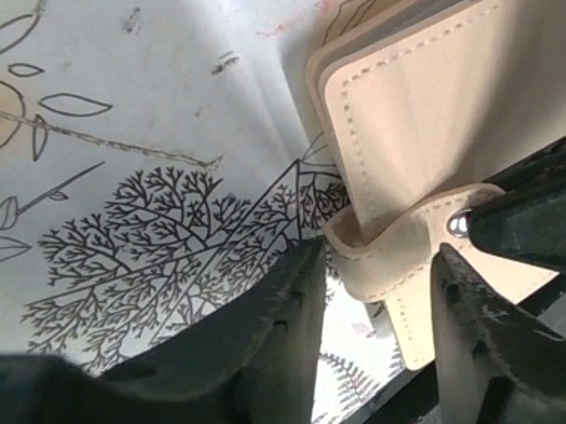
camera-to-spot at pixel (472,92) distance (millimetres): 129
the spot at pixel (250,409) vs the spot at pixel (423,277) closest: spot at pixel (250,409)
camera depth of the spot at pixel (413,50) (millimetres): 117
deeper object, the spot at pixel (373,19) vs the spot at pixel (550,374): spot at pixel (373,19)
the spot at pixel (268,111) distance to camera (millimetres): 126
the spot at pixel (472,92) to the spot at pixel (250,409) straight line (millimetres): 84
